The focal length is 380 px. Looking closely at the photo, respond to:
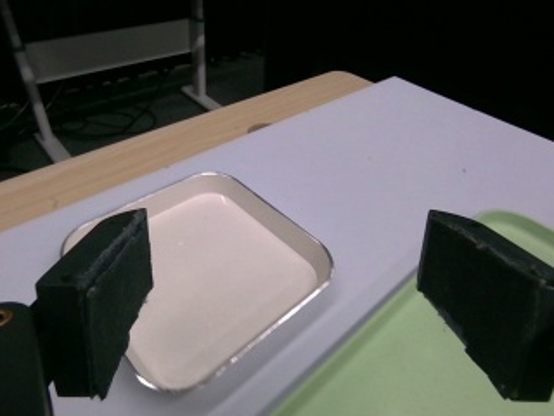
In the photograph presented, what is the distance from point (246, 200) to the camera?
0.324 metres

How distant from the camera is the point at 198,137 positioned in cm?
44.0

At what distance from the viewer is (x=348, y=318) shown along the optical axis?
0.852 ft

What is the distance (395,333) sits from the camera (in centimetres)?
24.8

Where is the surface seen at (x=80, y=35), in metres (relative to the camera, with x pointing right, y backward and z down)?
(-0.758, -1.397, -0.666)

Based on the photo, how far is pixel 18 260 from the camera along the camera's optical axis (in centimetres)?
26.0

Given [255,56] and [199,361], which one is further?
[255,56]

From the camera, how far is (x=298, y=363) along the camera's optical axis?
231mm

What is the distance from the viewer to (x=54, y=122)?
1557mm

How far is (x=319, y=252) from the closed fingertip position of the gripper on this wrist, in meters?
0.174

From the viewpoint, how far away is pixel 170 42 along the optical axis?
1.638 meters

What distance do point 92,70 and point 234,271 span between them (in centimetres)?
156.1

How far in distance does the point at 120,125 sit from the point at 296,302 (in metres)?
1.555

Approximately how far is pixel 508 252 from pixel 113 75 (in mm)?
2108

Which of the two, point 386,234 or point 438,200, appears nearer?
point 386,234

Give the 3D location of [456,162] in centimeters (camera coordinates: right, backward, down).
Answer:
(19.6, -42.4, -5.0)

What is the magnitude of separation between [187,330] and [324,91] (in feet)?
1.432

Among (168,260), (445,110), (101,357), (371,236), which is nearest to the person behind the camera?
(101,357)

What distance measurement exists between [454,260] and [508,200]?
34.8cm

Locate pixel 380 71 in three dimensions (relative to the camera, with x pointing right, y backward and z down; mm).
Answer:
(306, -1142, -406)

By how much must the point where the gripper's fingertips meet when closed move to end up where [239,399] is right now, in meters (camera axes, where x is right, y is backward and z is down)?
(-0.023, -0.097, 0.101)

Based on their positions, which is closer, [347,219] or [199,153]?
[347,219]

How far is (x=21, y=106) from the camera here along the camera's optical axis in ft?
5.103

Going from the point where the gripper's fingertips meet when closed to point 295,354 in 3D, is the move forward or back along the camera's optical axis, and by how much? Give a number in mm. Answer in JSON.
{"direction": "forward", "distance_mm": 121}

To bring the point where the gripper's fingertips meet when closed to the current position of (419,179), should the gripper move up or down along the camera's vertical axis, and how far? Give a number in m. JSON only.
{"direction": "up", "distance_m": 0.037}

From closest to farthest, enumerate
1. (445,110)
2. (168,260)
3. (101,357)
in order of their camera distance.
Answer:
(101,357), (168,260), (445,110)

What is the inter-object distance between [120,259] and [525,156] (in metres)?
0.492
